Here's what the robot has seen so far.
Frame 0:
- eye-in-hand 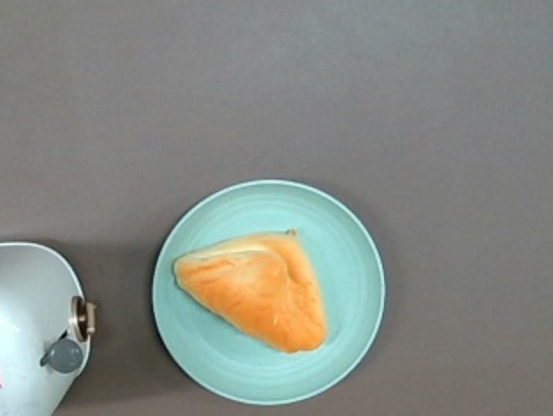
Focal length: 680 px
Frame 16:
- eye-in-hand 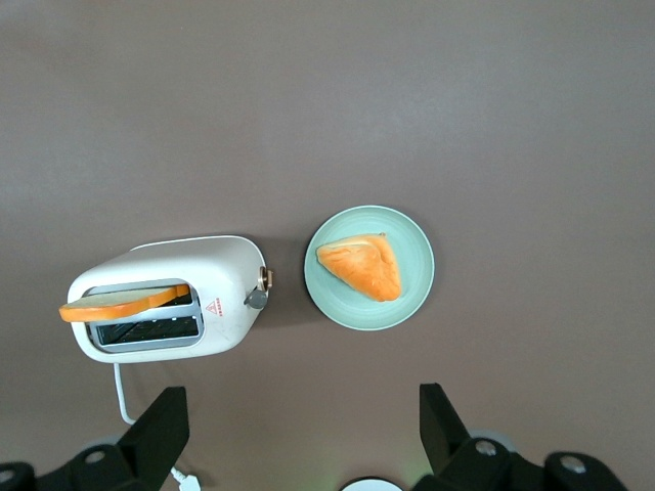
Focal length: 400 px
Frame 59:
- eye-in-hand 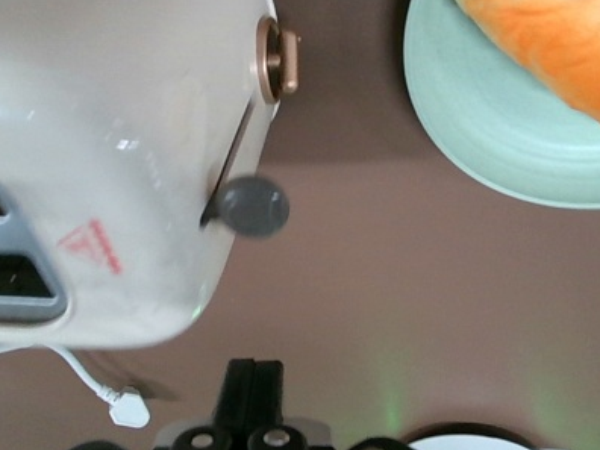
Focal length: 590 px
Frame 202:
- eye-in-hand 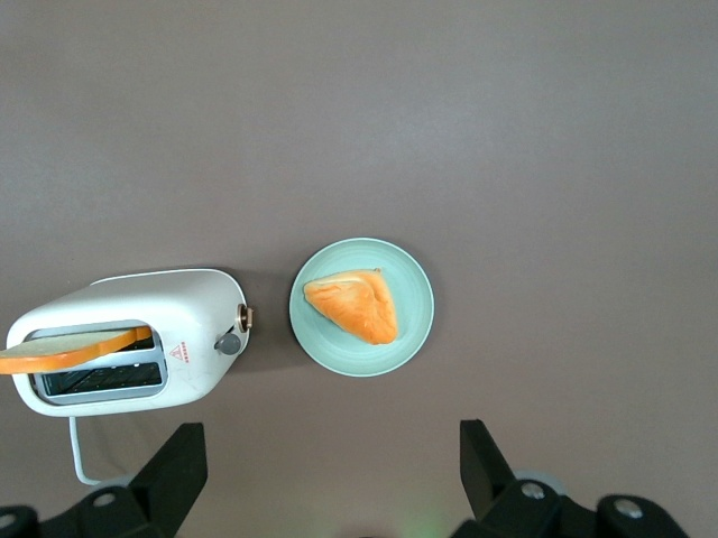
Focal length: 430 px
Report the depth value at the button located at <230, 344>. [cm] The button located at <230, 344> sits about 47.6 centimeters away.
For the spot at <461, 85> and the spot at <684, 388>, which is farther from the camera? the spot at <684, 388>
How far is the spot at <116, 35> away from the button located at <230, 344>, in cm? Around 42.7 centimeters, point to point.
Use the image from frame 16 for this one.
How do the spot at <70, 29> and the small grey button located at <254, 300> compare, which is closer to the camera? Going with the small grey button located at <254, 300>.
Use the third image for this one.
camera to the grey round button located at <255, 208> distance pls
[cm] The grey round button located at <255, 208> sits about 18.5 centimeters away.
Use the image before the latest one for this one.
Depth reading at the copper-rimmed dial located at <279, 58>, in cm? It's about 25.8 centimeters away.
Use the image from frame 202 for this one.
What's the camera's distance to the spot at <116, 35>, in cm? The spot at <116, 35> sits about 55.0 centimeters away.
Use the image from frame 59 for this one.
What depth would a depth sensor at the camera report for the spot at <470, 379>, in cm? 49.7 centimeters from the camera.
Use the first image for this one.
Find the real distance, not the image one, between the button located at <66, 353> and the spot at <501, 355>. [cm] The distance is about 39.4 centimeters.
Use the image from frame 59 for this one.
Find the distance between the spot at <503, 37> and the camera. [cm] About 24.7 centimeters.
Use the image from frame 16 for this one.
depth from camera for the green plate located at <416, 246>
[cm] It's roughly 61.1 centimeters from the lens.
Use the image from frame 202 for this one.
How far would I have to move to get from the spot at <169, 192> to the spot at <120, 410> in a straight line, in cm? I get 28.6 centimeters.
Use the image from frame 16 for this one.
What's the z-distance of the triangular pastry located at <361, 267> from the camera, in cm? 58.2 centimeters or so.
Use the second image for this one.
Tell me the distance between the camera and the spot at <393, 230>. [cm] It's about 61.1 centimeters away.
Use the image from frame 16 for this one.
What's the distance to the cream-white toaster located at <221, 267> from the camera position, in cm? Roughly 48.0 centimeters from the viewpoint.
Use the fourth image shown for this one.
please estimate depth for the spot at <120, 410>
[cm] I'd say 47.7 centimeters.
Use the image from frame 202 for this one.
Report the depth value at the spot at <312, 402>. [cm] 65.0 centimeters, roughly.
